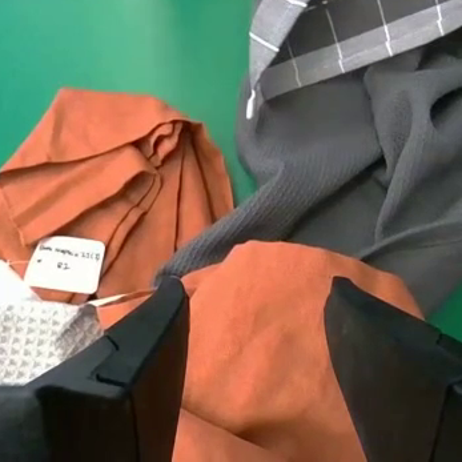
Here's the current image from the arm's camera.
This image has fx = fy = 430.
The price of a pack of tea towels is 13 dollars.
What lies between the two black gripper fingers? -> An orange cloth lies between the gripper fingers.
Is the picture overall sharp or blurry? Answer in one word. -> Blurry
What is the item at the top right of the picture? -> It is a dark grey cloth with a pale-lined checked section.
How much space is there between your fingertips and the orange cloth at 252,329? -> It's 84 mm.
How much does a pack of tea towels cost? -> 13 dollars
